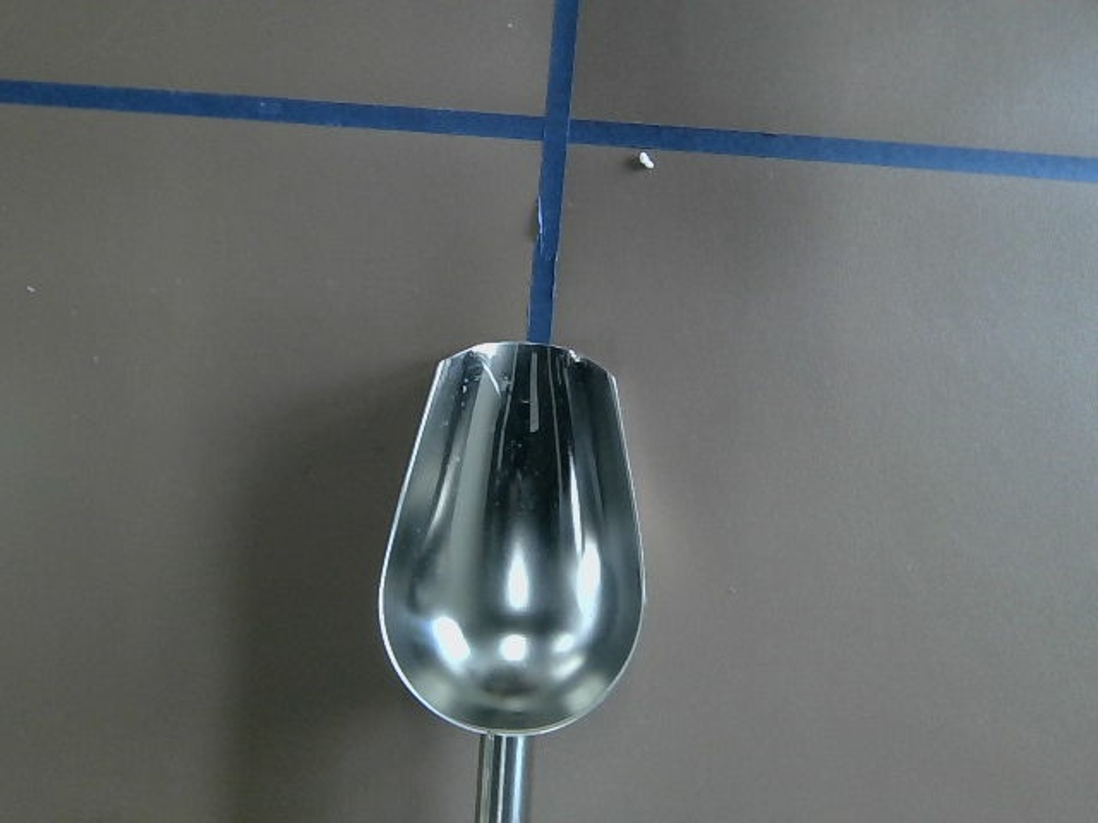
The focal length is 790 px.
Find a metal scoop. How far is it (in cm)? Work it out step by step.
Position in the image: (513, 549)
Opposite edges: (383, 582), (642, 582)
Apparent size = 642 - 383 = 259 px
Actual size ≈ 9.8 cm
Distance from the camera = focal length × actual size / apparent size = 790 × 9.8 / 259 = 29.9 cm
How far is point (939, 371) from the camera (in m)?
0.329
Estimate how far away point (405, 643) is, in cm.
29.4
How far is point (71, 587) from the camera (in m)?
0.335
